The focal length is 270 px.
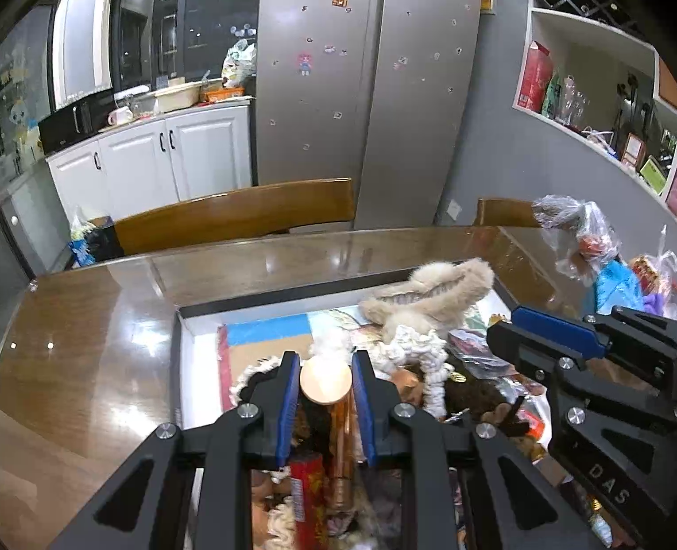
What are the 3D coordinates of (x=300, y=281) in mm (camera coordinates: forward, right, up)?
(285, -40, -7)

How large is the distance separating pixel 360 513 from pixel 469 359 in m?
0.12

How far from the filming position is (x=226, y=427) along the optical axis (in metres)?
0.07

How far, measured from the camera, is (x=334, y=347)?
0.18 m

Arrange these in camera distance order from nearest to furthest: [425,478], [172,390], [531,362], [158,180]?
1. [425,478]
2. [531,362]
3. [172,390]
4. [158,180]

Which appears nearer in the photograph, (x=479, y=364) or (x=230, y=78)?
(x=479, y=364)

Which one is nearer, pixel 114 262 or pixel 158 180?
pixel 114 262

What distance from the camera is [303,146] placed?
983 millimetres

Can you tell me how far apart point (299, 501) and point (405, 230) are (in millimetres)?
355

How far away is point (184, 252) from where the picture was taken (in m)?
0.30

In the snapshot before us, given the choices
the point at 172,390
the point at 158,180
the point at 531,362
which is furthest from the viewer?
the point at 158,180

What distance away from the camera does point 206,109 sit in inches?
42.02

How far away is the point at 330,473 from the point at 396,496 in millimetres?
45

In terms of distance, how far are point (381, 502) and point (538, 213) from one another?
747 mm

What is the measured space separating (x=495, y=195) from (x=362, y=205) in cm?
61.9

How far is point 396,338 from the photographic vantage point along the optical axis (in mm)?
143

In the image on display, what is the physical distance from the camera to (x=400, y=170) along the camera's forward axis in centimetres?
115.2

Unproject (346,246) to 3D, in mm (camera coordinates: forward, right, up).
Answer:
(336, 10, 35)

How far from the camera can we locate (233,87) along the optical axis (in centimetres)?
113.0

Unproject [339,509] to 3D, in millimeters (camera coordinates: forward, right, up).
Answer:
(89, 2, -105)

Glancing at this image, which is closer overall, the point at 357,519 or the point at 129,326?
the point at 357,519

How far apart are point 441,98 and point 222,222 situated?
1067mm

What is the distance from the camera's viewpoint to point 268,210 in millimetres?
412
